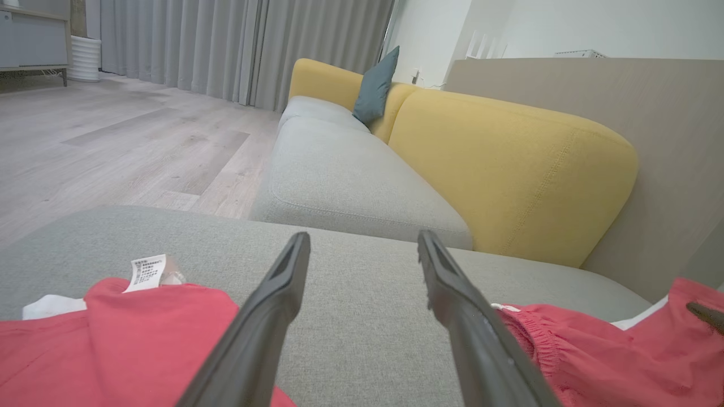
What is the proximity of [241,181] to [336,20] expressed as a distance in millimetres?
2749

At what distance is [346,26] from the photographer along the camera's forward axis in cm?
318.7

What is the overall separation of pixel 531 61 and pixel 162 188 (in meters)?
1.606

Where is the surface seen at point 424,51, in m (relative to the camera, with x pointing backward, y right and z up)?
(-2.130, 0.486, 1.283)

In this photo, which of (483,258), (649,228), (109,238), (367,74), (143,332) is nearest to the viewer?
(143,332)

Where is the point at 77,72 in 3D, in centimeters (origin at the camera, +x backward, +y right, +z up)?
(-223.7, -246.0, 124.3)

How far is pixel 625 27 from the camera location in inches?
39.20

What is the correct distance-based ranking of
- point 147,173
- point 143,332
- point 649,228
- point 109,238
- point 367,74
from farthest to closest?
point 367,74 → point 147,173 → point 649,228 → point 109,238 → point 143,332

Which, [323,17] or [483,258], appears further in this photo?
[323,17]

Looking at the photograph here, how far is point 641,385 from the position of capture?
9.40 inches

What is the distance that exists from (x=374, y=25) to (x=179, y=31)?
2174 mm

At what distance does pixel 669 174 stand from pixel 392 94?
1392 millimetres

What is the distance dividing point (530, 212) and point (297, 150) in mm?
679

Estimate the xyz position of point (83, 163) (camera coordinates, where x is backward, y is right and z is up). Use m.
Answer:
(-1.117, -1.181, 0.222)

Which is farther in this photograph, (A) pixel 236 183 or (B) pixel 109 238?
(A) pixel 236 183

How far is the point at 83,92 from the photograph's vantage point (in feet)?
6.636

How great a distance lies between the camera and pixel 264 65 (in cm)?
320.4

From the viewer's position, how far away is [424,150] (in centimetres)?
118.5

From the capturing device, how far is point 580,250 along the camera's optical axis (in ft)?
2.414

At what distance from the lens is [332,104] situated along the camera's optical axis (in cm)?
233.0

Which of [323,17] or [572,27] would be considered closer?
[572,27]

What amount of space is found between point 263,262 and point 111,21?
13.330 feet

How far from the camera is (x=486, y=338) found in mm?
63
